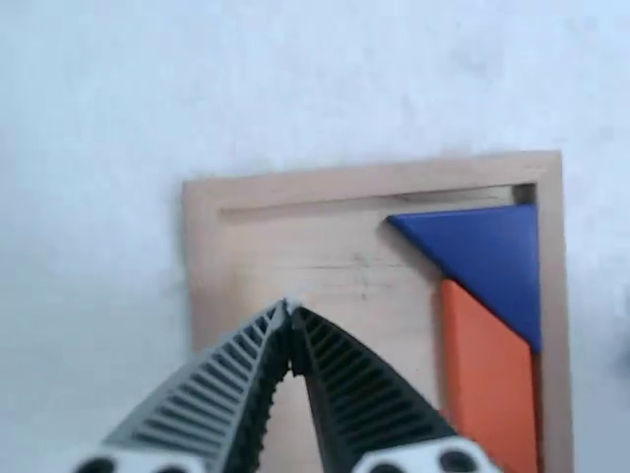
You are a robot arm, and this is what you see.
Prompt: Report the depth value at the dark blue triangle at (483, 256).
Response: 141 mm or so.

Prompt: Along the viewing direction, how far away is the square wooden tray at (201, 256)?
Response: 141 mm.

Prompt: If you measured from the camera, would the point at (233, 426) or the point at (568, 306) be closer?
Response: It's the point at (233, 426).

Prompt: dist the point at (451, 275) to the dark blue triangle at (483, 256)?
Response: About 12 mm, straight-line.

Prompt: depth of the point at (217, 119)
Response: I'd estimate 140 mm.

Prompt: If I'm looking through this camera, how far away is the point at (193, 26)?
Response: 139 mm.

